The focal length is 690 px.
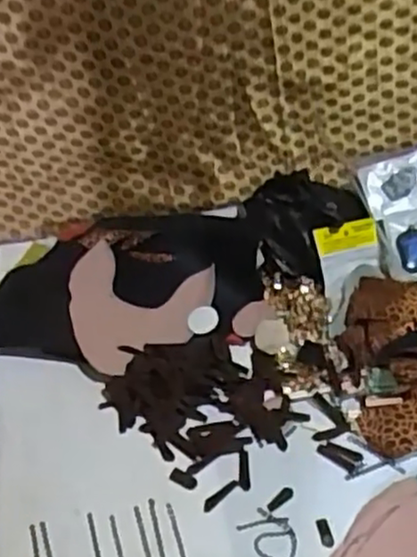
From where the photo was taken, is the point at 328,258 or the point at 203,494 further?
the point at 328,258

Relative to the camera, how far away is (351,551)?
635 millimetres

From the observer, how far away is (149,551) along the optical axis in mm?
649

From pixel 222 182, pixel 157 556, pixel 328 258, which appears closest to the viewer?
pixel 157 556

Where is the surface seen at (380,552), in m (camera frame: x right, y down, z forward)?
(0.153, 0.245, 0.634)

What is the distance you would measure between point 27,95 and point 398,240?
1.584 ft

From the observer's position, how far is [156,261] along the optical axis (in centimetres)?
85.7

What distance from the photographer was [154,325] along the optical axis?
77.8 cm

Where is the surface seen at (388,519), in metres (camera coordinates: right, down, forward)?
(0.166, 0.222, 0.651)

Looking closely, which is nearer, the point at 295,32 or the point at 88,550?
the point at 88,550

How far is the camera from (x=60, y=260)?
830 mm

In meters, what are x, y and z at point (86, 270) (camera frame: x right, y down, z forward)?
(-0.145, -0.009, 0.815)

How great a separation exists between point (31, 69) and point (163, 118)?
17.5cm

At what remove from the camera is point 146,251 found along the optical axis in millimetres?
861

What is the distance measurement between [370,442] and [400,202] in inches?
11.51

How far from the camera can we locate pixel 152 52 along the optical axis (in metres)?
0.819

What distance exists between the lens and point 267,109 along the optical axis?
90.4cm

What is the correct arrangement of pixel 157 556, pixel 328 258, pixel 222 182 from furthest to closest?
pixel 222 182 → pixel 328 258 → pixel 157 556

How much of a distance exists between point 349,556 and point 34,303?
43.2 centimetres

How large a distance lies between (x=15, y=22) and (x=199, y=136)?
279mm

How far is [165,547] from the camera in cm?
65.1

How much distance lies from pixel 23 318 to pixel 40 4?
1.160ft

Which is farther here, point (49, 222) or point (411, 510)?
point (49, 222)
